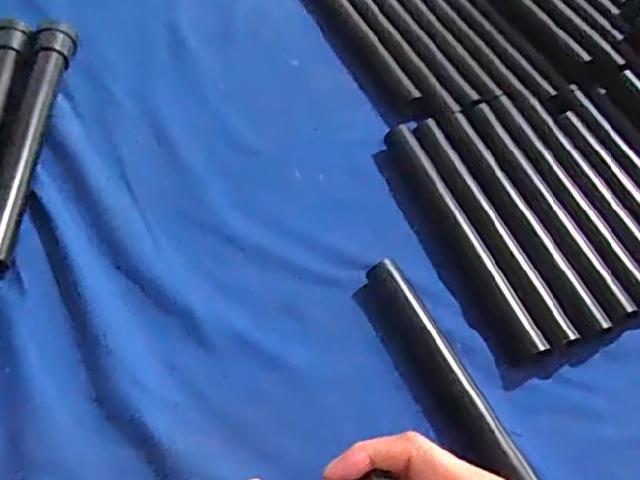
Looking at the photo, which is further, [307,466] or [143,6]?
[143,6]

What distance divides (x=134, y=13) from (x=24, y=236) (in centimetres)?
27.3

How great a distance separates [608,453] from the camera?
399mm

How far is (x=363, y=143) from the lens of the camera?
53.9cm

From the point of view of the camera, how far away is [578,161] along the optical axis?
0.531 metres

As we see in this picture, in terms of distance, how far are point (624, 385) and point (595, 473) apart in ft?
0.249

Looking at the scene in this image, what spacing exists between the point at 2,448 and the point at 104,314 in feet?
0.323

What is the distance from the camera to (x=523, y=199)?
497 millimetres

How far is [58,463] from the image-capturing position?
355 mm

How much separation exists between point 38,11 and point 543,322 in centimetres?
52.8

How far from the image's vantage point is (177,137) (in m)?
0.523

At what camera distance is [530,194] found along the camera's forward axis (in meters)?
0.501

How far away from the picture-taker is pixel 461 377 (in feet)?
1.314

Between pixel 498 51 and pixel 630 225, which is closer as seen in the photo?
pixel 630 225

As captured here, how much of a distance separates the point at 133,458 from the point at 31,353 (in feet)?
0.319

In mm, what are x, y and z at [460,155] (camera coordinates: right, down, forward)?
(116, -70, 519)

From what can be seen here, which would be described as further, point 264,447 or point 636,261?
point 636,261

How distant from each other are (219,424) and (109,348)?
3.42 inches

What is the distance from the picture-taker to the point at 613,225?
48.8 cm

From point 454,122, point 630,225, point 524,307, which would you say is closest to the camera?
point 524,307

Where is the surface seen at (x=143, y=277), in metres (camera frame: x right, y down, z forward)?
(-0.124, 0.027, 0.437)

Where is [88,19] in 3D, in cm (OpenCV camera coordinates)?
(-22.1, -21.1, 59.5)

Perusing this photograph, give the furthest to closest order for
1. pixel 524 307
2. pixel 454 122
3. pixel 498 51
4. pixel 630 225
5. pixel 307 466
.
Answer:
pixel 498 51 → pixel 454 122 → pixel 630 225 → pixel 524 307 → pixel 307 466
